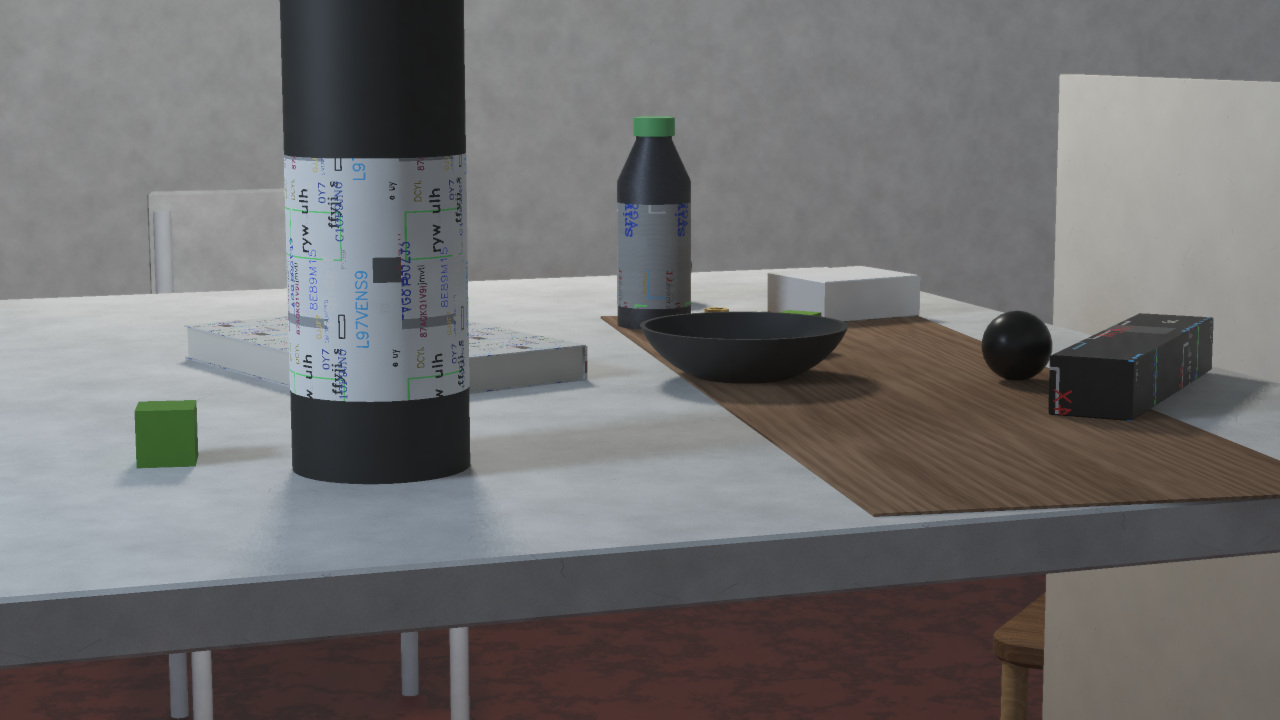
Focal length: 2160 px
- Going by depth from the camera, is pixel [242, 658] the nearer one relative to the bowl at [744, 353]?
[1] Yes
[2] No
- [2]
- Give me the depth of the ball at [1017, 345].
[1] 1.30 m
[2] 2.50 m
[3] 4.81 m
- [1]
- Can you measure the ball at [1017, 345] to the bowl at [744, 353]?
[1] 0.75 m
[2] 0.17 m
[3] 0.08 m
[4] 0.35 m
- [2]
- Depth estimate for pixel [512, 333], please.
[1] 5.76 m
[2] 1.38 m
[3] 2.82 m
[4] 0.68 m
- [2]
